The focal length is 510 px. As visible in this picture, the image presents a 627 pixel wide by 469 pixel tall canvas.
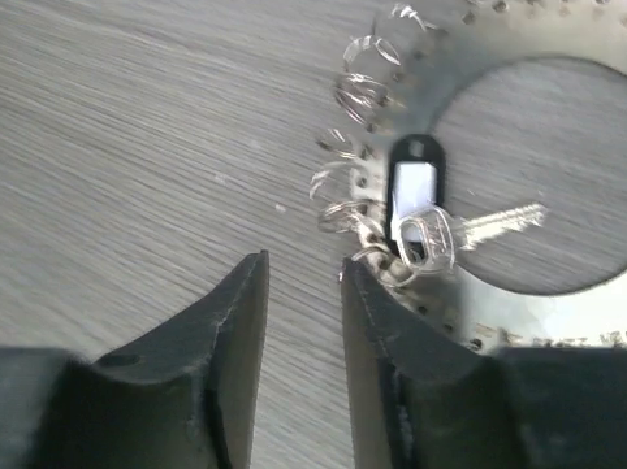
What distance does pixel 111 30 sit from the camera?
264 millimetres

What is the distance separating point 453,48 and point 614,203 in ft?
0.267

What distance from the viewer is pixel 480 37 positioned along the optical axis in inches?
7.50

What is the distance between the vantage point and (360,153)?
20.7 cm

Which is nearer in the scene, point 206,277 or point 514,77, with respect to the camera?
point 514,77

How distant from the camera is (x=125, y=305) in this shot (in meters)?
0.252

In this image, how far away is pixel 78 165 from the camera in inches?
10.58

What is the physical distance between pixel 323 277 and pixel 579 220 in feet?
0.321

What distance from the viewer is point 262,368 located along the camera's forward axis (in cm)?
22.1

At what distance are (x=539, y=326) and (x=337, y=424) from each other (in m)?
0.086

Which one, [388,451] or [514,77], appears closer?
[388,451]

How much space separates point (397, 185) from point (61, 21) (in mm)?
218

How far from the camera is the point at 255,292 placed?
0.396 ft

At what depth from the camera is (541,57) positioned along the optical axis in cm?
18.2

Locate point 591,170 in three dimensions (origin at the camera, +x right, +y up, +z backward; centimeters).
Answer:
(9.6, 2.2, -17.5)

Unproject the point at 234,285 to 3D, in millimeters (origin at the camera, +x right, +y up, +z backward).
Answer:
(-18, -12, -119)

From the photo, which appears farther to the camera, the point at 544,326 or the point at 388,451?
the point at 544,326

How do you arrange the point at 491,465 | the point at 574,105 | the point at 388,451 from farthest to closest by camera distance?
1. the point at 574,105
2. the point at 388,451
3. the point at 491,465

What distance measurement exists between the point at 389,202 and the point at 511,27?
0.079 metres

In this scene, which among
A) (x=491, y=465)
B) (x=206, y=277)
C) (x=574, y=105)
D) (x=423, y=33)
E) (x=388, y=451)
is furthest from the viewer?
(x=206, y=277)

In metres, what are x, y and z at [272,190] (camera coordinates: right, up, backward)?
(-0.018, 0.020, -0.222)

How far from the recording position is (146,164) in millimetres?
250

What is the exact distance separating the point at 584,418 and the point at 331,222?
180 millimetres
